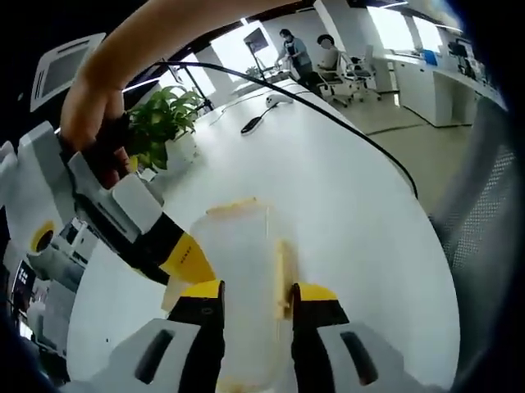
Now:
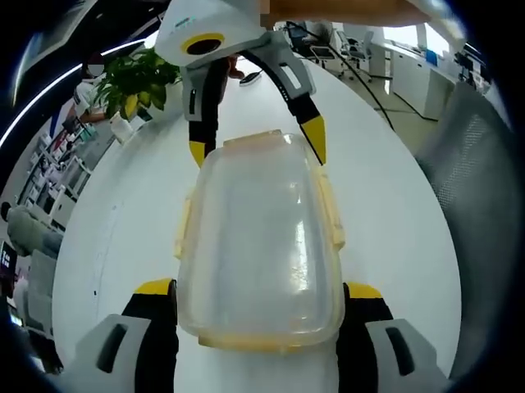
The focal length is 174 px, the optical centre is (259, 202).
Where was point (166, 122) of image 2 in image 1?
[172, 178]
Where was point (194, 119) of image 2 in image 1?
moved
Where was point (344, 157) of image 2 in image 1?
[340, 237]
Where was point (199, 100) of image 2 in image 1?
moved
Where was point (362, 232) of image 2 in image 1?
hidden
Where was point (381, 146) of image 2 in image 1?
[388, 211]
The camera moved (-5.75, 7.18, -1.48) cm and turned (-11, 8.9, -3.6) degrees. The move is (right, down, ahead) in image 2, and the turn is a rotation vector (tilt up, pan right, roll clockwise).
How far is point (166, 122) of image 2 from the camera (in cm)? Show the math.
In image 1: (172, 178)
Lens distortion: too large to triangulate
Estimated depth ≈ 50.1 cm
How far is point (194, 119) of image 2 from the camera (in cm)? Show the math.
In image 1: it moved, so can't triangulate
Estimated depth ≈ 15.0 cm
